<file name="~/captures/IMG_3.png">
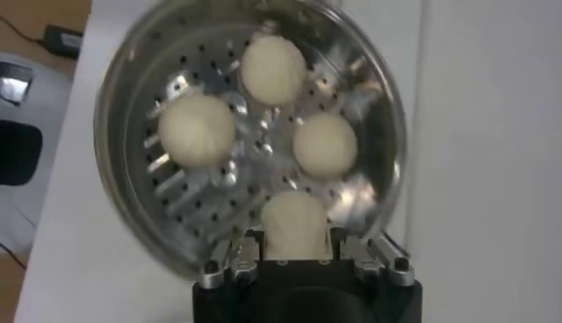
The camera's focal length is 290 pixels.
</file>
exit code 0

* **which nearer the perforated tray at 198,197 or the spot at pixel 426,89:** The perforated tray at 198,197
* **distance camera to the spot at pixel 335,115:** 33.4 cm
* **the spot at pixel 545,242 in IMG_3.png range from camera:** 55.8 cm
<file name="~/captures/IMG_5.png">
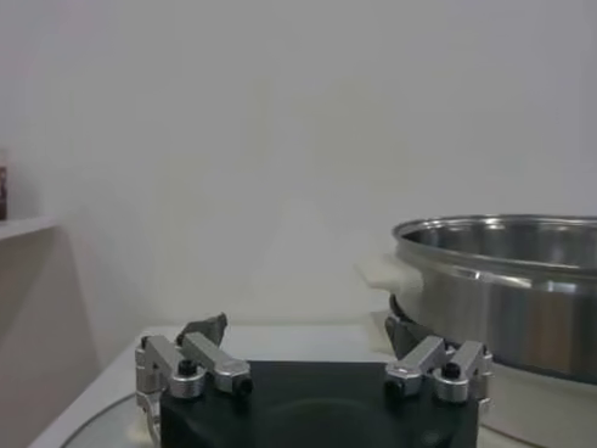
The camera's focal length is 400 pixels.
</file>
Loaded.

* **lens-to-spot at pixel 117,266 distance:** 72.2 cm
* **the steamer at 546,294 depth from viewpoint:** 25.9 cm
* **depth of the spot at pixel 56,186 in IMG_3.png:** 40.6 cm
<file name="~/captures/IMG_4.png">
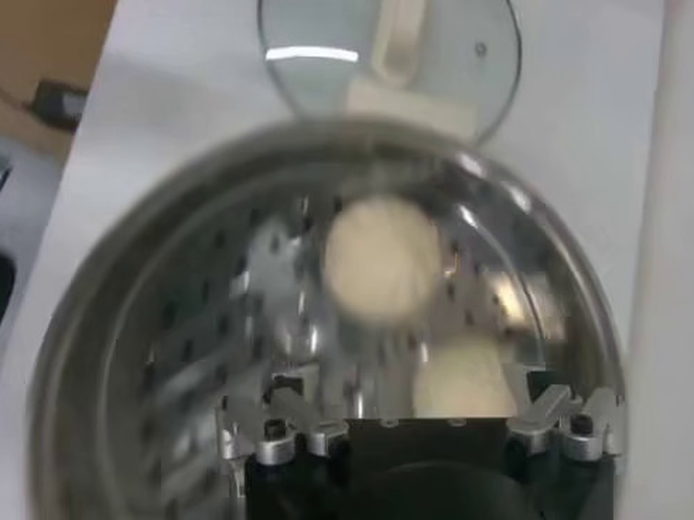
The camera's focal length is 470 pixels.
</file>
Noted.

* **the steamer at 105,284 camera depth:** 23.0 cm
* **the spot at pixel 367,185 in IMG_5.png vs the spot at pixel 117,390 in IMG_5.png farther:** The spot at pixel 367,185 in IMG_5.png
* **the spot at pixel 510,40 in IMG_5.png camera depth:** 65.2 cm
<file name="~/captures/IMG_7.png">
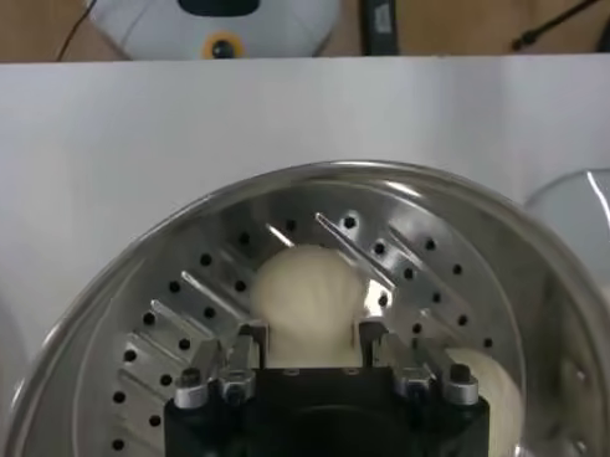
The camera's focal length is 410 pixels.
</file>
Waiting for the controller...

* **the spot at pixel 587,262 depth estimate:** 45.1 cm
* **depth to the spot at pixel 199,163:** 37.1 cm
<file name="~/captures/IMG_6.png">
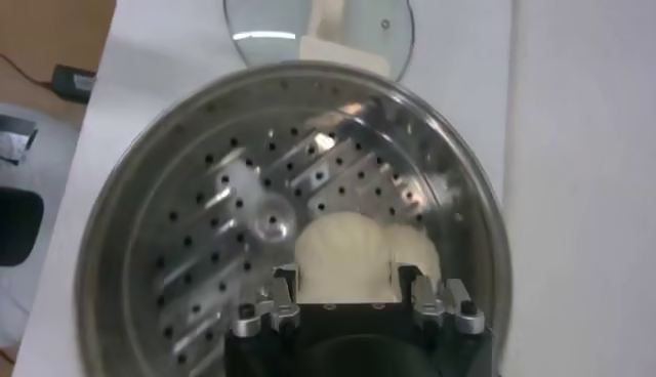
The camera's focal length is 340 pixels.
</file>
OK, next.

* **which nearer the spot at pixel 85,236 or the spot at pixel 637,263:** The spot at pixel 85,236
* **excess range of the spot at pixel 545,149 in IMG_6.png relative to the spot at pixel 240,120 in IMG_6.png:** 20.2 cm
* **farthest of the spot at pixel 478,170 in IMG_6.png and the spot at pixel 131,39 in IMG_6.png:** The spot at pixel 131,39 in IMG_6.png
